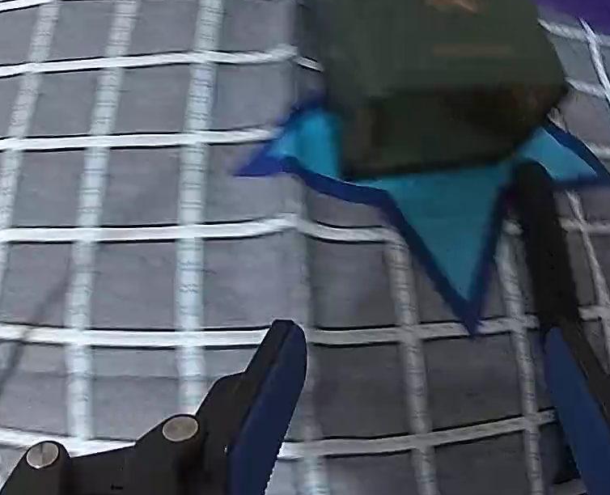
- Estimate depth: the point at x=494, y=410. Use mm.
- 165 mm.
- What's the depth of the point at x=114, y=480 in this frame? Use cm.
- 7.4 cm.
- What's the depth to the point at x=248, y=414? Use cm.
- 8.6 cm.
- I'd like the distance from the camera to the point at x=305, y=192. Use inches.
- 7.2 in.
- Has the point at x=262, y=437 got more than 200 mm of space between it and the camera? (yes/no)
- No.
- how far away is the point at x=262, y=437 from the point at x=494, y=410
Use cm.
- 11.0 cm.
